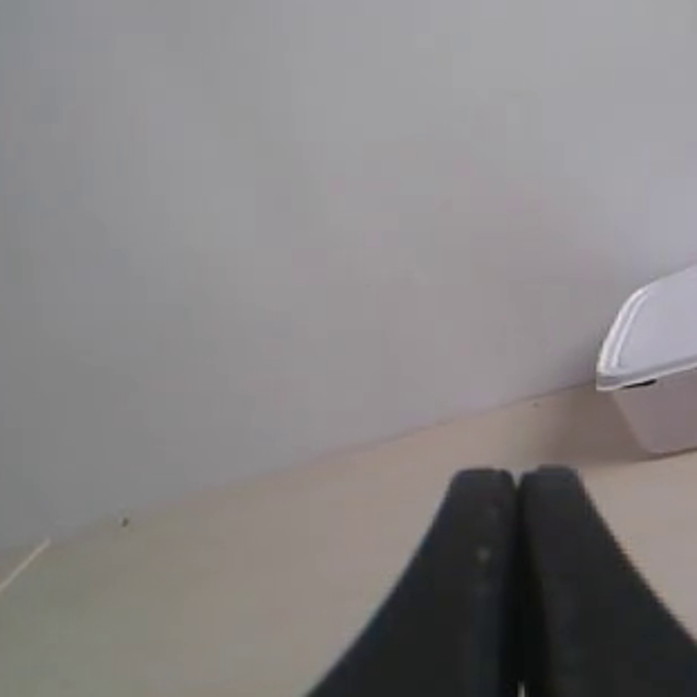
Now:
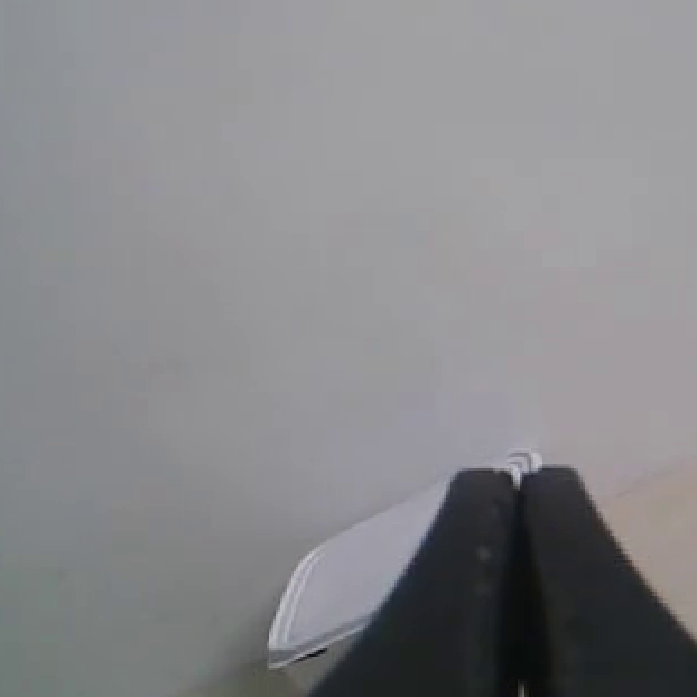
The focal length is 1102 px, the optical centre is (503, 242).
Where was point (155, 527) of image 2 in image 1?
[496, 248]
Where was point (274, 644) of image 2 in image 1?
[603, 369]
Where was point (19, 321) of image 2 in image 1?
[382, 38]
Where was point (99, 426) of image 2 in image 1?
[450, 147]
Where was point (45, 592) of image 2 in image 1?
[397, 294]
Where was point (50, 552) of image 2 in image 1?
[403, 259]
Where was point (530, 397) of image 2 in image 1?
out of view
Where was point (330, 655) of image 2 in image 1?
[659, 388]
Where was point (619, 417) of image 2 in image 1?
out of view
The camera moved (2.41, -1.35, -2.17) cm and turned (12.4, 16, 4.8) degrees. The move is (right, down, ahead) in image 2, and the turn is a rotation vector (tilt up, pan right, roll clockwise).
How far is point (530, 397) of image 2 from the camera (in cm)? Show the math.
In image 1: out of view, so can't triangulate
Depth by eye ≈ 70.4 cm
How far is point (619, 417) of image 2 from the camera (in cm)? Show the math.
In image 1: out of view, so can't triangulate
Depth by eye ≈ 70.7 cm
